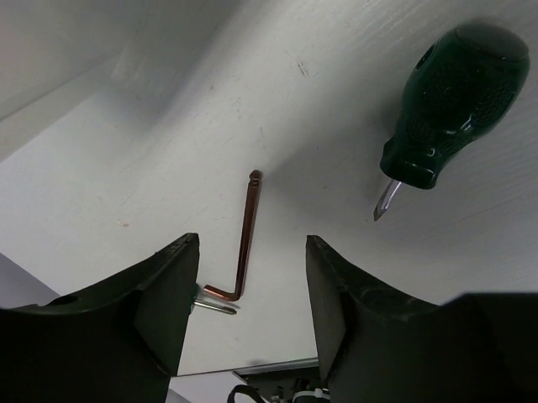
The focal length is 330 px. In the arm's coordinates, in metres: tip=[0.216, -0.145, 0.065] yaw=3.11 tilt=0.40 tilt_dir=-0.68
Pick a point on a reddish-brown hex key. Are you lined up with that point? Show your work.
Reddish-brown hex key: at (245, 236)
Spot straight below the gripper: (284, 179)
Offset right in the image ≈ -0.026 m
Offset up in the image ≈ -0.052 m
Image right, in the arm's axes = (cos(yaw), sin(yaw)) = (cos(3.11), sin(3.11)) = (-1.000, 0.032)
Image up, in the arm's axes = (-sin(yaw), cos(yaw)) = (-0.032, -1.000)
Move = offset right · image right + offset up · image up = -0.026 · (-1.000, 0.032) + (-0.052) · (-0.032, -1.000) = (0.028, 0.051) m
Goal = tip + move = (0.216, -0.145) + (0.028, 0.051) = (0.244, -0.094) m
Distance to move = √(0.028² + 0.051²) = 0.058 m
Lined up (within 0.02 m)? 0.058 ≥ 0.02, so no
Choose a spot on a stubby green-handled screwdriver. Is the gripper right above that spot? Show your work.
Stubby green-handled screwdriver: at (454, 93)
Spot straight below the gripper: (284, 179)
Offset right in the image ≈ 0.065 m
Offset up in the image ≈ 0.068 m
Image right, in the arm's axes = (cos(yaw), sin(yaw)) = (cos(3.11), sin(3.11)) = (-1.000, 0.032)
Image up, in the arm's axes = (-sin(yaw), cos(yaw)) = (-0.032, -1.000)
Move = offset right · image right + offset up · image up = 0.065 · (-1.000, 0.032) + 0.068 · (-0.032, -1.000) = (-0.067, -0.066) m
Goal = tip + move = (0.216, -0.145) + (-0.067, -0.066) = (0.149, -0.211) m
Distance to move = √((-0.067)² + (-0.066)²) = 0.094 m
Lined up (within 0.02 m)? 0.094 ≥ 0.02, so no
